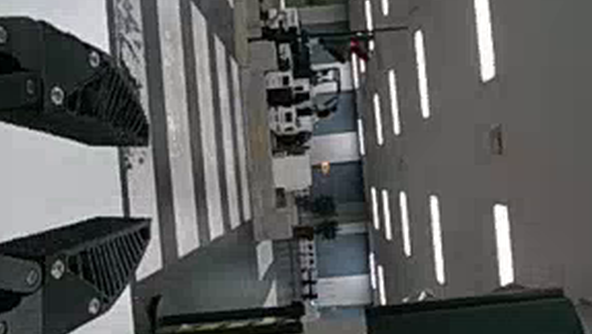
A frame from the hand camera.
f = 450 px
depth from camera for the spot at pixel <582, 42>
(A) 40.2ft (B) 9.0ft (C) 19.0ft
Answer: B
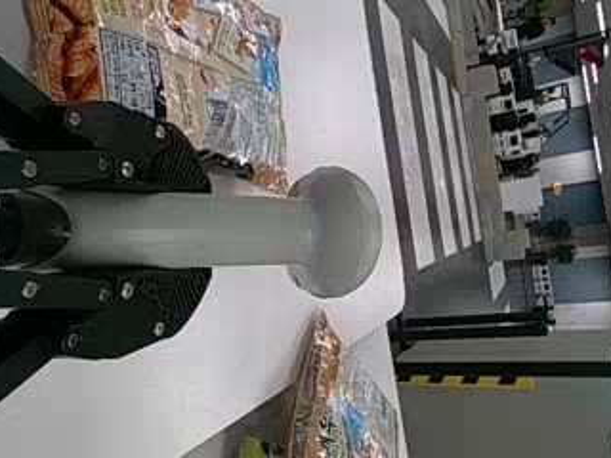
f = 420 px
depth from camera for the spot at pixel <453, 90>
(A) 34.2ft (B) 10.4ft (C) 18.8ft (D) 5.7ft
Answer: C
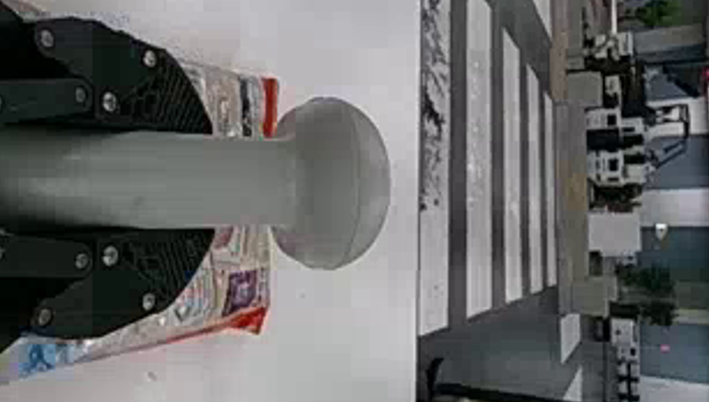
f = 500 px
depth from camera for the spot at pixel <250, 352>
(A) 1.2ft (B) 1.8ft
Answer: A
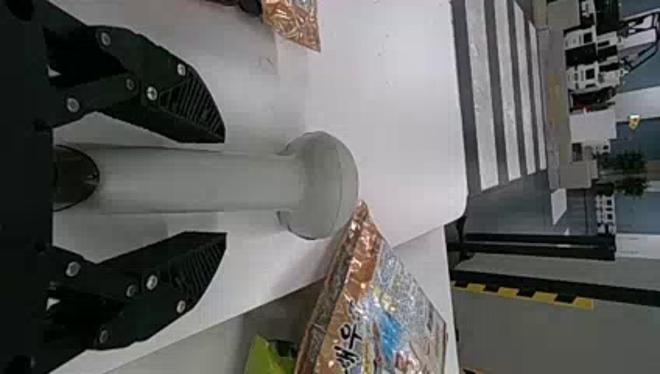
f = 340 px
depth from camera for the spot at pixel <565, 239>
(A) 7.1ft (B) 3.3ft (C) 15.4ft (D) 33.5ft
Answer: A
